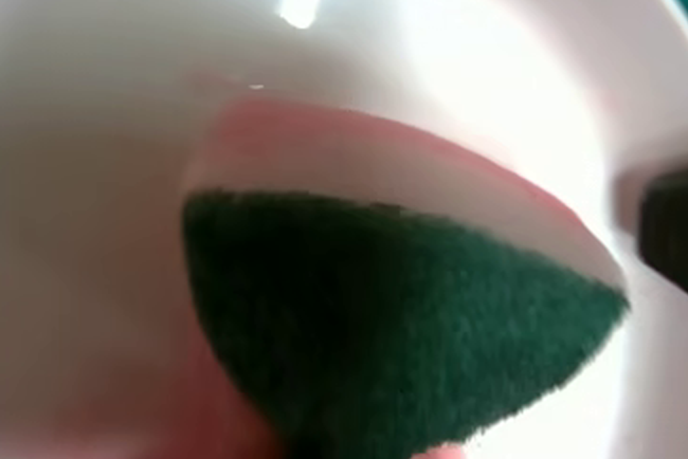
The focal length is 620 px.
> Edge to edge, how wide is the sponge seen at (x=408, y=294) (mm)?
58
